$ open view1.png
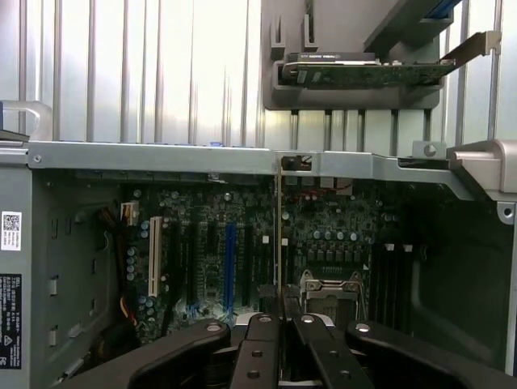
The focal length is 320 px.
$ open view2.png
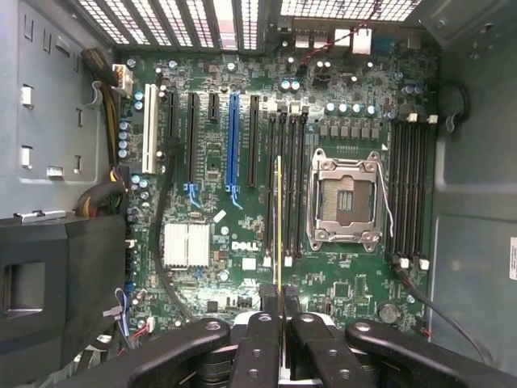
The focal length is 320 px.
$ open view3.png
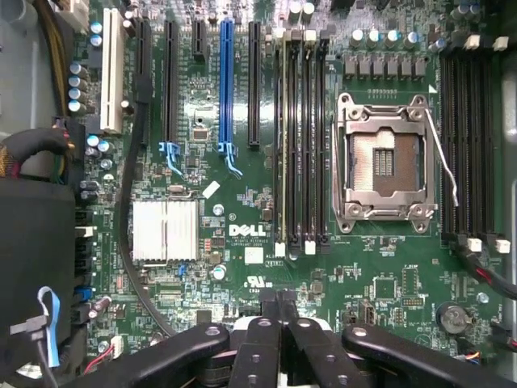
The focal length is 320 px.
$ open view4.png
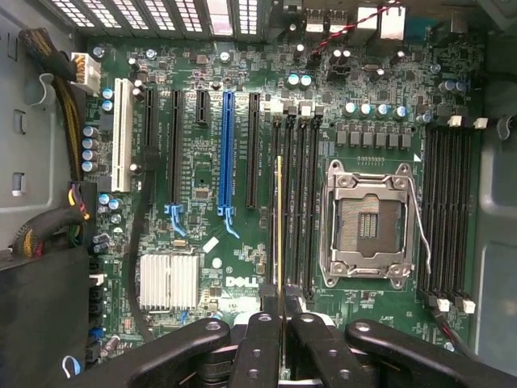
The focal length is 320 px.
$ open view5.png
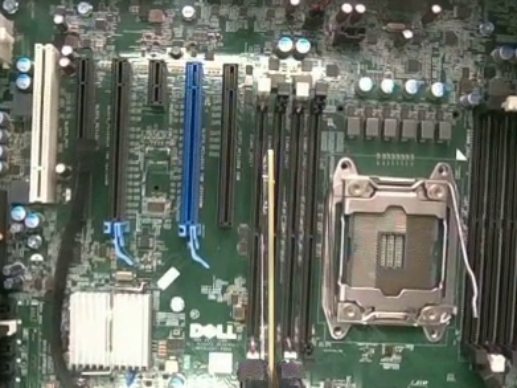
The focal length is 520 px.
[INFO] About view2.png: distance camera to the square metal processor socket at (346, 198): 0.322 meters
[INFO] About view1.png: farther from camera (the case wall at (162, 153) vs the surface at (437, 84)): the surface at (437, 84)
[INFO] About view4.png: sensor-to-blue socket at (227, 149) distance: 0.250 meters
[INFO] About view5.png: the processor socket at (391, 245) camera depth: 0.299 meters
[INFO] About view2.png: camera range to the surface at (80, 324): 0.226 meters
